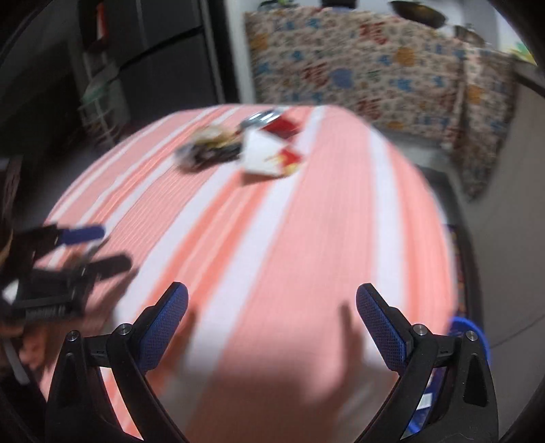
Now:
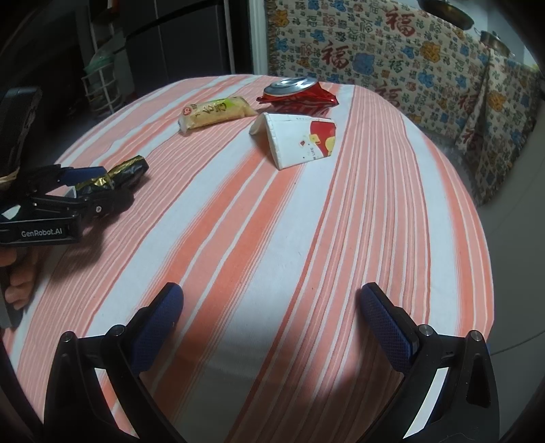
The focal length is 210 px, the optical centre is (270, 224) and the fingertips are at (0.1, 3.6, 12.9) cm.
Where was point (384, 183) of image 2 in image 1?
[341, 196]
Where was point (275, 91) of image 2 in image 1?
[249, 125]
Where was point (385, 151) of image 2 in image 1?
[346, 166]
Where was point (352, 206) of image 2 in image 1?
[308, 218]
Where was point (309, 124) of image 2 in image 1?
[279, 152]
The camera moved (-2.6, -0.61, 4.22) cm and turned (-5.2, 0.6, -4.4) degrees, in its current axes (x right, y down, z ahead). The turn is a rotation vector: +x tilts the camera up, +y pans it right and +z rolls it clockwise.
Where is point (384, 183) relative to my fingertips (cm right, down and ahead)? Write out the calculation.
Same point in image 1: (341, 196)
Lens distortion: too large to triangulate
Depth ≈ 15.7 cm
Right of the camera ≈ 9.6 cm
Down from the camera ≈ -3.5 cm
Offset = (right, down, depth) - fingertips = (9.6, -3.5, 15.7) - (0.1, 3.6, 12.9) = (9.5, -7.1, 2.8) cm
Between the fingers? no
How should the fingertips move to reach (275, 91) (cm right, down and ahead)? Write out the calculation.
Same point in image 1: (249, 125)
Lens distortion: too large to triangulate
Depth ≈ 20.2 cm
Right of the camera ≈ 0.6 cm
Down from the camera ≈ -15.0 cm
Offset = (right, down, depth) - fingertips = (0.6, -15.0, 20.2) - (0.1, 3.6, 12.9) = (0.5, -18.6, 7.3) cm
Between the fingers? no
